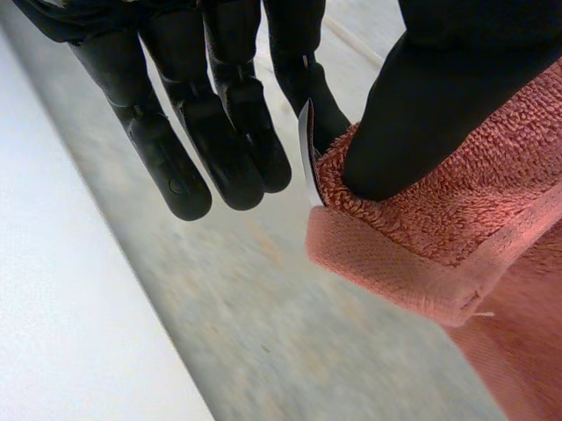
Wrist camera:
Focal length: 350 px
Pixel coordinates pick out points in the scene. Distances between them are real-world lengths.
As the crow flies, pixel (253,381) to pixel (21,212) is 44.6 centimetres.
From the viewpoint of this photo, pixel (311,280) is 53.6 centimetres away.
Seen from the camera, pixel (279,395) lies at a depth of 50.8 centimetres.
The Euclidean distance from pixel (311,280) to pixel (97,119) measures 57.3 centimetres.
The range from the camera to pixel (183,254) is 60.4 centimetres.
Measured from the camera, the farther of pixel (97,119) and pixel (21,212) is pixel (97,119).
